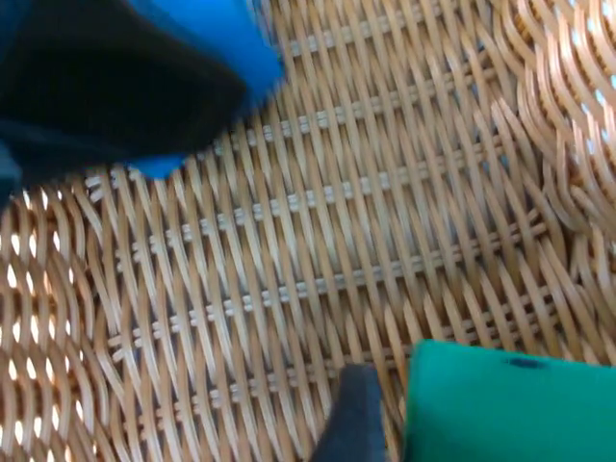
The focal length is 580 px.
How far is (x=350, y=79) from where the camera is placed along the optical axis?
176 mm

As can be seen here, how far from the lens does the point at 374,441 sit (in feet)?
0.28

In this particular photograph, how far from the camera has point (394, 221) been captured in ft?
0.54

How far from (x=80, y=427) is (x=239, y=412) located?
1.71 inches

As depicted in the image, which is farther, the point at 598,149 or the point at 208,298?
the point at 208,298

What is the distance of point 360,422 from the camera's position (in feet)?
0.30

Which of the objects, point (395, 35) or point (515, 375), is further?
point (395, 35)

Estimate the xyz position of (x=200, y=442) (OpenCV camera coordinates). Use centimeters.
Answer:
(-2.9, 5.3, 16.0)

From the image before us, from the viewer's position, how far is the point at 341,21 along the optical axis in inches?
7.12

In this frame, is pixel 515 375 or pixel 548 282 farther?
pixel 548 282

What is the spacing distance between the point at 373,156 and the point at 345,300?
43mm

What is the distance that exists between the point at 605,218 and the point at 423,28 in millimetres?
77

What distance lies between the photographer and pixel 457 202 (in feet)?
0.54

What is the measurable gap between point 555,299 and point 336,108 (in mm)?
82

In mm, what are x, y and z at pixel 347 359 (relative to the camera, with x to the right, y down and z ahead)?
(11, 31, 161)

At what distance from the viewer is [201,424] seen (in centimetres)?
16.1

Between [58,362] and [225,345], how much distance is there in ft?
0.15

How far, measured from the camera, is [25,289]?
0.17 metres

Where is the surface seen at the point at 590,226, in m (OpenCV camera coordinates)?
(0.074, -0.005, 0.154)

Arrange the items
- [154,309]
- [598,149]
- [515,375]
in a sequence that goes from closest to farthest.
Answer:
[515,375], [598,149], [154,309]

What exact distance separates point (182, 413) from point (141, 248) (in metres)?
0.05

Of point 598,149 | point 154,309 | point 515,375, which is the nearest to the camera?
point 515,375

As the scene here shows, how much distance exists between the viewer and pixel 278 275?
0.549 feet
